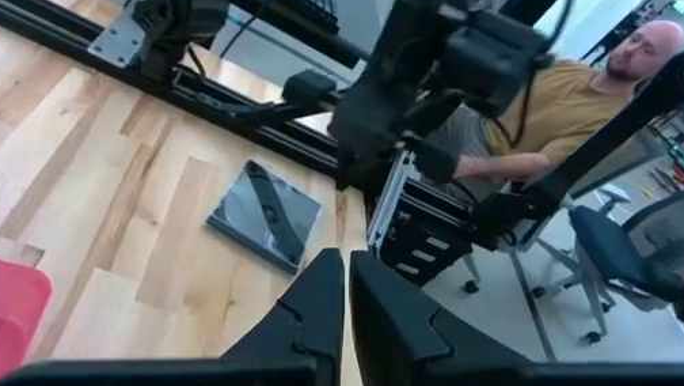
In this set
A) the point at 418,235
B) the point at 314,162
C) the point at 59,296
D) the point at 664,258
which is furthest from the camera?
the point at 664,258

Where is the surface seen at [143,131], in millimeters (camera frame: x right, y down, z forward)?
(-249, -77, 532)

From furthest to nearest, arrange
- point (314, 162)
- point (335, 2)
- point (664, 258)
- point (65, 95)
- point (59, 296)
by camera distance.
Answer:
point (664, 258), point (335, 2), point (314, 162), point (65, 95), point (59, 296)

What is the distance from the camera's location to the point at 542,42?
35.6cm

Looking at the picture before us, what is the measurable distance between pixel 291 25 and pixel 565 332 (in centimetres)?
228.1

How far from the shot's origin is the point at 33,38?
523mm

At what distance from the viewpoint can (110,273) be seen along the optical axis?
39.4cm

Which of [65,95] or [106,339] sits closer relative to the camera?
[106,339]

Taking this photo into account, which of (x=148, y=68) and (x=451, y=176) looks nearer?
(x=451, y=176)

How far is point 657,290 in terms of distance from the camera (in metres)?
2.27

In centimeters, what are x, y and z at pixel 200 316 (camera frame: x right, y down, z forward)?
(-13.9, 12.0, 41.9)

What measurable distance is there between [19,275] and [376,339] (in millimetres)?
324

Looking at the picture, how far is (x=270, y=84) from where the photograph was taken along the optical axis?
2.490 ft

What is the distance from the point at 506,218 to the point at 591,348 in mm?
2165

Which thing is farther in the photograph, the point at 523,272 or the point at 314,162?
the point at 523,272

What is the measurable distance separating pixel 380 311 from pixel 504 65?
0.33 metres

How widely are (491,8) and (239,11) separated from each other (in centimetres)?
61.8

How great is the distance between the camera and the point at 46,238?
1.248 ft

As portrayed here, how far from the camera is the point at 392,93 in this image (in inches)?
15.45

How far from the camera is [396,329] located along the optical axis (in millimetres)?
69

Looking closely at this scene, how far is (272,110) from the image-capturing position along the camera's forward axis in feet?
2.03

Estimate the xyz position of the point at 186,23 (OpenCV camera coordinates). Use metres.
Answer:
(-0.184, -0.200, 0.505)

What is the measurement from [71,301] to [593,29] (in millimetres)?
4200
